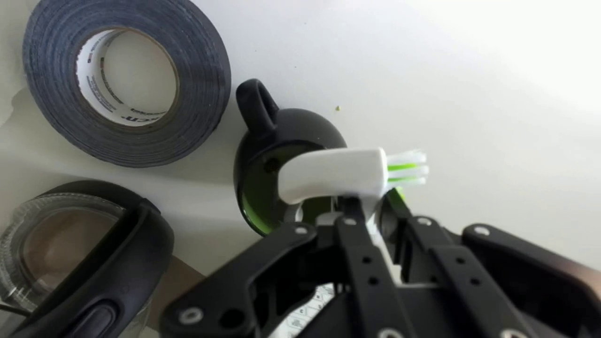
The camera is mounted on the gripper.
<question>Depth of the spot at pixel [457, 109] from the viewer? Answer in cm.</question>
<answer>The spot at pixel [457, 109] sits about 35.7 cm away.</answer>
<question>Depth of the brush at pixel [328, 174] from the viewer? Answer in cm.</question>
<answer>The brush at pixel [328, 174] sits about 15.1 cm away.</answer>
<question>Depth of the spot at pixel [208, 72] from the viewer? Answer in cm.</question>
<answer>The spot at pixel [208, 72] sits about 28.1 cm away.</answer>
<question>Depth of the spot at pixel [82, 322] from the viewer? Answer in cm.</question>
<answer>The spot at pixel [82, 322] sits about 18.3 cm away.</answer>
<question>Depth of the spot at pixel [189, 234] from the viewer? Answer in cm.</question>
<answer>The spot at pixel [189, 234] sits about 39.5 cm away.</answer>
